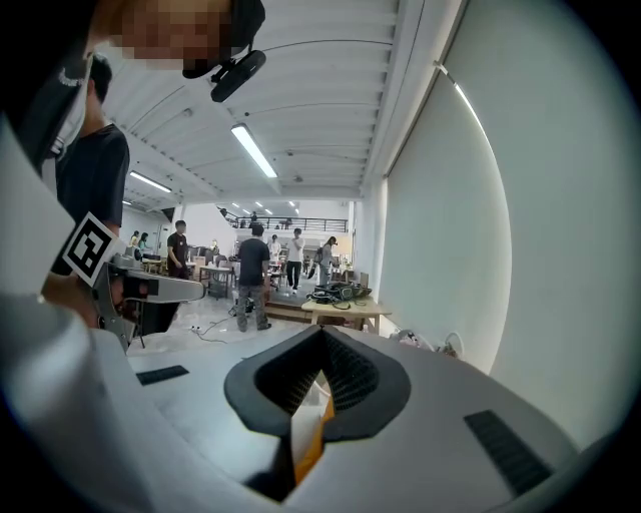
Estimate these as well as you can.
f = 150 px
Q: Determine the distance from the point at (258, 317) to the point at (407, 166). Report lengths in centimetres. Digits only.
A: 269.3
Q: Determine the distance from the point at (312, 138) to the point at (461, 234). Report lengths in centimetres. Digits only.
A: 208.7
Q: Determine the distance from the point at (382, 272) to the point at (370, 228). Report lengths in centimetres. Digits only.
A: 75.3
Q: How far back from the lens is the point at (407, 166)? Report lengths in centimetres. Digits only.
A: 135.1
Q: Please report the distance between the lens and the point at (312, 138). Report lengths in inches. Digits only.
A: 72.1
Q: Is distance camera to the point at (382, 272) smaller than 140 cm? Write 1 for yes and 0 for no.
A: 0
